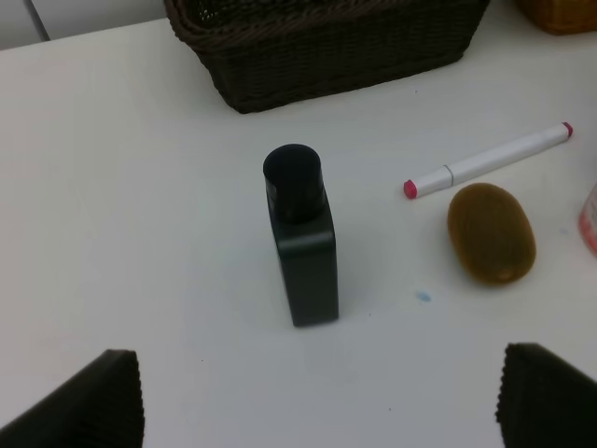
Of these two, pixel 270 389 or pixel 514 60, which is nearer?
pixel 270 389

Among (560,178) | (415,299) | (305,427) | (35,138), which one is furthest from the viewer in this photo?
(35,138)

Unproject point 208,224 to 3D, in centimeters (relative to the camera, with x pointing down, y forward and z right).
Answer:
(-0.3, 46.6, -7.8)

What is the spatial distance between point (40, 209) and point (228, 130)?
0.577 feet

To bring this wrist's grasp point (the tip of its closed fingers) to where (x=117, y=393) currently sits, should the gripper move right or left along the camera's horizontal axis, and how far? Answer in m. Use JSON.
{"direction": "left", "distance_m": 0.039}

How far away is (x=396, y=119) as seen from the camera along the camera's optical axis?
522mm

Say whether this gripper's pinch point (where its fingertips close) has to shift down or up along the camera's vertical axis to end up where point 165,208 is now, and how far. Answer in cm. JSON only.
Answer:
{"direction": "up", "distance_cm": 4.6}

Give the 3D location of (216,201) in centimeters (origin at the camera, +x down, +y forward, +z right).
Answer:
(-2.3, 47.9, -7.3)

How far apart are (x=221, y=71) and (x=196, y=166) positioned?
86mm

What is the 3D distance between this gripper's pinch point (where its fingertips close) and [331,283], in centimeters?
23.1

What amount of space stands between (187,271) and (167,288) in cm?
2.0

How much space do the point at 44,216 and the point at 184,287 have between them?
0.148 metres

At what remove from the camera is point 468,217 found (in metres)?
0.408

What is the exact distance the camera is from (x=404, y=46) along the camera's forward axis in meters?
0.507

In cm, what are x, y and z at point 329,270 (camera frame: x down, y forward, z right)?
(2.6, 34.1, 1.6)

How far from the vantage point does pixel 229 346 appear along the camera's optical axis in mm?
402

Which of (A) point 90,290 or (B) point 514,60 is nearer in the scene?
(A) point 90,290

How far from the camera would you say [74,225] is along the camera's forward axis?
0.474 meters

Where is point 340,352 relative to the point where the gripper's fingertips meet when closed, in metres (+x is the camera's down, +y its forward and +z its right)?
(0.056, 0.269, 0.022)

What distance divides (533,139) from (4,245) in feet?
1.458

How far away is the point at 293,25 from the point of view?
446 mm

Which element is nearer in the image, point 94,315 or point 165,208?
point 94,315

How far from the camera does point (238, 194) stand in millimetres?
482

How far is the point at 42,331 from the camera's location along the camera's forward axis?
418 millimetres

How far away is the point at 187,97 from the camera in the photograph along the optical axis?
55.7 centimetres

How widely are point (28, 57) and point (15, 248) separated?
0.253m

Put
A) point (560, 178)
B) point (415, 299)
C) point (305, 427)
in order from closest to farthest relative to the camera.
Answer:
point (305, 427) → point (415, 299) → point (560, 178)
